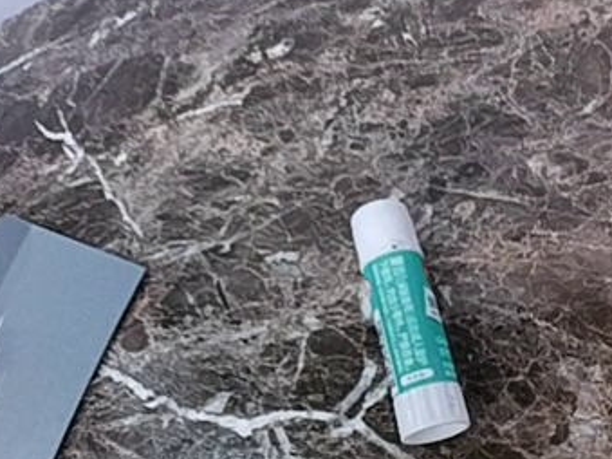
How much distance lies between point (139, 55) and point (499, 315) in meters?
0.292

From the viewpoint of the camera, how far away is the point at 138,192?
1.073 feet

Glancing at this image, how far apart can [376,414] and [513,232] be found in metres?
0.087

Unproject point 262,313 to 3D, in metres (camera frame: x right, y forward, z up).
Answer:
(-0.018, 0.258, -0.035)

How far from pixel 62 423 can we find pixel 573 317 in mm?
231

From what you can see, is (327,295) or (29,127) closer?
(327,295)

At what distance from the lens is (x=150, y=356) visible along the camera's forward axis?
271 millimetres

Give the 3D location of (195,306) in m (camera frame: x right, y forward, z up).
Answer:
(-0.050, 0.274, -0.034)

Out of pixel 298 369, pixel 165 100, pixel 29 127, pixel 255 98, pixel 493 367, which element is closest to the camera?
pixel 493 367

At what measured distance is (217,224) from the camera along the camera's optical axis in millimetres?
292

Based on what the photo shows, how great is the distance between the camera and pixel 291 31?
13.35 inches

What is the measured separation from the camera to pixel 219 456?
0.234 meters

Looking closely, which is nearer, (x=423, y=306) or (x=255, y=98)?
(x=423, y=306)

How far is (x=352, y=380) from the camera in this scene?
22.7 centimetres

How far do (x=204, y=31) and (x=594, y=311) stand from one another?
0.283m

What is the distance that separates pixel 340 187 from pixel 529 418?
0.129 meters

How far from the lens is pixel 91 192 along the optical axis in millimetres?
346

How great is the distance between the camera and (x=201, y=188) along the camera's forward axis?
1.008 feet

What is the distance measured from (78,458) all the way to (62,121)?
0.762 ft

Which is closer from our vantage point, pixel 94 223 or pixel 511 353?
pixel 511 353

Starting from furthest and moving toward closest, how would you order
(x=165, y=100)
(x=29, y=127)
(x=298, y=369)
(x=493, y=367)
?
1. (x=29, y=127)
2. (x=165, y=100)
3. (x=298, y=369)
4. (x=493, y=367)

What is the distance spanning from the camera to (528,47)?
0.268m

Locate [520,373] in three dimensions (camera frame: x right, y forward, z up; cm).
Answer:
(7.5, 20.3, -4.9)
